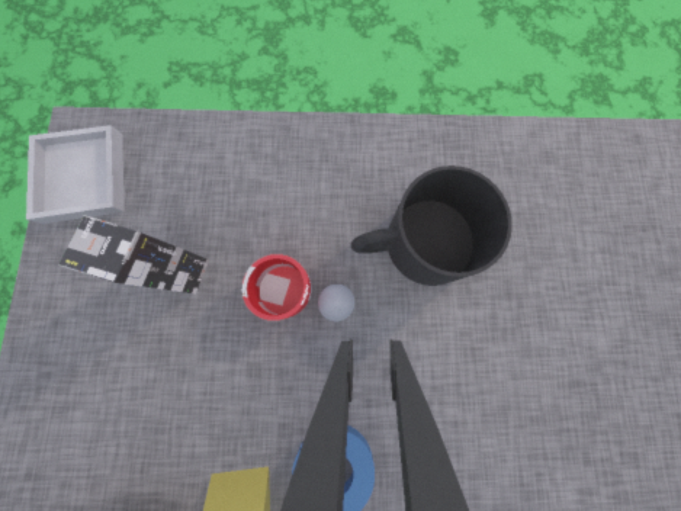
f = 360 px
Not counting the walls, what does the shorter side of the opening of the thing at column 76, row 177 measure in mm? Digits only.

64

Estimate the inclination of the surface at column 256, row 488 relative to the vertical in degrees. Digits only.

45

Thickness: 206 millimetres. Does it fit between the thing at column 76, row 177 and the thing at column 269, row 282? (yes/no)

No

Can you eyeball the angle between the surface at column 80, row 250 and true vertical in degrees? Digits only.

90

